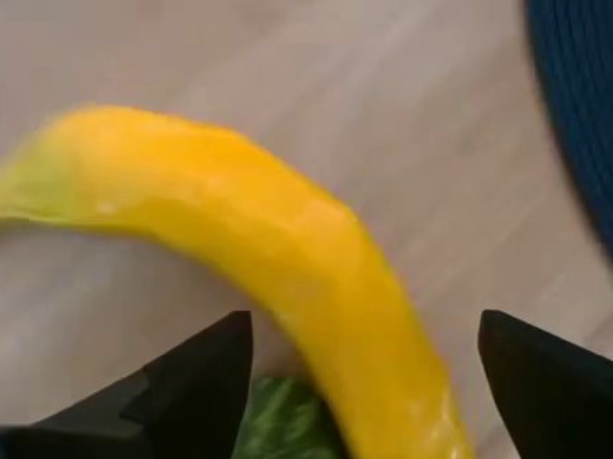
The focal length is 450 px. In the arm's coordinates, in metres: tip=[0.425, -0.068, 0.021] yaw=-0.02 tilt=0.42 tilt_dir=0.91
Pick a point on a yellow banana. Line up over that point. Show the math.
Yellow banana: pixel (289, 264)
Where the gripper would land: (362, 332)
Offset right in the picture ≈ -0.018 m
Offset up in the picture ≈ 0.018 m
Picture right, in the arm's axes = (cos(yaw), sin(yaw)) = (cos(-0.02), sin(-0.02)) = (1.000, -0.020)
Picture up, in the arm's axes = (-sin(yaw), cos(yaw)) = (0.020, 1.000)
Move = offset right · picture right + offset up · picture up = -0.018 · (1.000, -0.020) + 0.018 · (0.020, 1.000) = (-0.018, 0.018) m
Goal = tip + move = (0.425, -0.068) + (-0.018, 0.018) = (0.407, -0.050) m
Distance to move = √((-0.018)² + 0.018²) = 0.025 m
Already lined up (within 0.02 m)? 0.025 ≥ 0.02, so no
